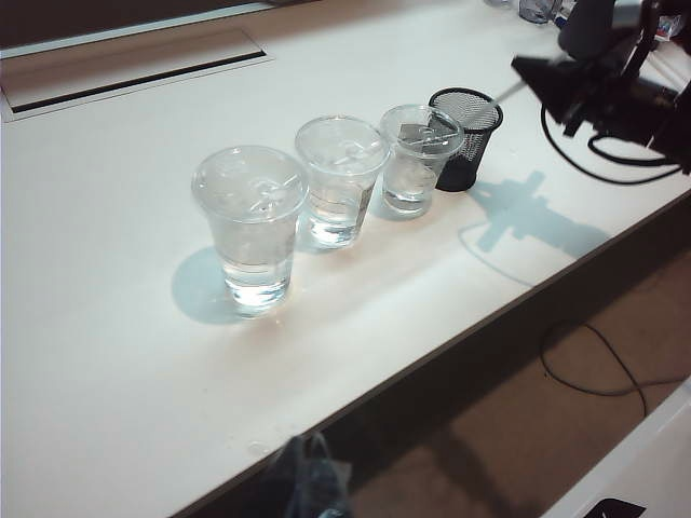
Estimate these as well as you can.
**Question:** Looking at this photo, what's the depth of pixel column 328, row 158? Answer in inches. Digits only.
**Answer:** 19.0

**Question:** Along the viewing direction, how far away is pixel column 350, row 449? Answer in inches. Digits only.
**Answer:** 43.1

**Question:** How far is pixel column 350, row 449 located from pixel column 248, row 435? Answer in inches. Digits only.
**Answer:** 28.7

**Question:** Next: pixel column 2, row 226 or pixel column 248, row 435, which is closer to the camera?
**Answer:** pixel column 248, row 435

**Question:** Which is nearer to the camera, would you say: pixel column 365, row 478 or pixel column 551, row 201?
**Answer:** pixel column 551, row 201

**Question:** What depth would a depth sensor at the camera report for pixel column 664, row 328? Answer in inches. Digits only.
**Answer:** 55.8

